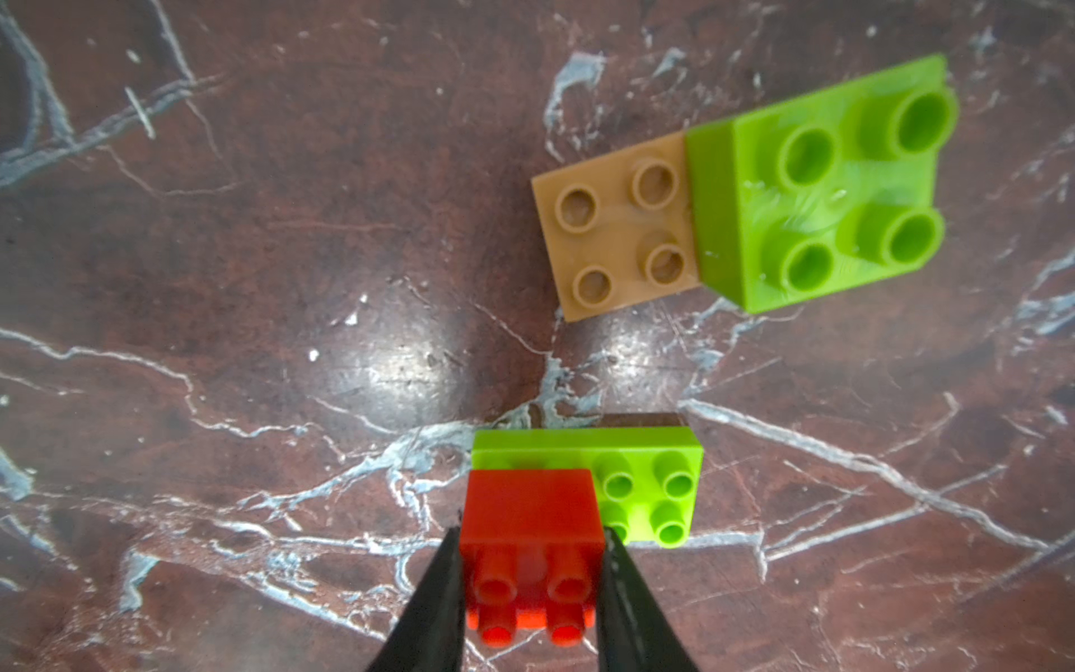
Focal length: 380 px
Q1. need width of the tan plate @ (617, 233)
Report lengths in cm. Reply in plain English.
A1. The true width of the tan plate @ (617, 233) is 3.1 cm.

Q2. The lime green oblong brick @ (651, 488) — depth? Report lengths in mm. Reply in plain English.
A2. The lime green oblong brick @ (651, 488) lies at roughly 106 mm from the camera.

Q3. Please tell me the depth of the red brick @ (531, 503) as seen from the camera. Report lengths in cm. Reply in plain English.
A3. The red brick @ (531, 503) is at a depth of 8.8 cm.

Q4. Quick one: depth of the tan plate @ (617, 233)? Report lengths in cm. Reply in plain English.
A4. The tan plate @ (617, 233) lies at roughly 8.3 cm from the camera.

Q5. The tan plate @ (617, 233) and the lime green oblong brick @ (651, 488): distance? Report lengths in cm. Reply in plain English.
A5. The real-world distance between the tan plate @ (617, 233) and the lime green oblong brick @ (651, 488) is approximately 6.7 cm.

